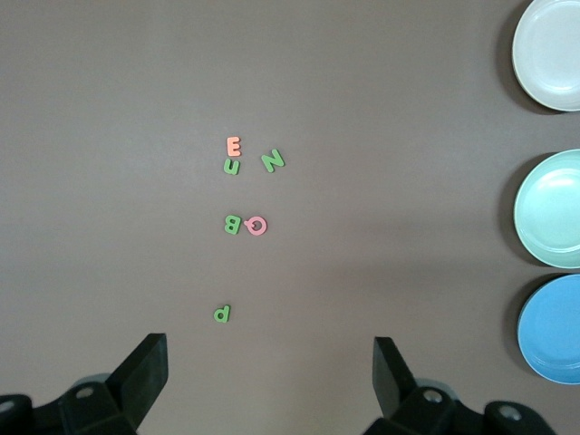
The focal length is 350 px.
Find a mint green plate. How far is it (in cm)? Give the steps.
Location: (546, 208)
Endpoints: (546, 159), (546, 263)
Apparent span = 263 − 159 = 104 px
True span ≈ 17.4 cm
Depth = focal length × true span / apparent span = 350 × 17.4 / 104 = 58.6 cm
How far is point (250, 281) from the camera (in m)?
0.623
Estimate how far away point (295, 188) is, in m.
0.603
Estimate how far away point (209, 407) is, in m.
0.651
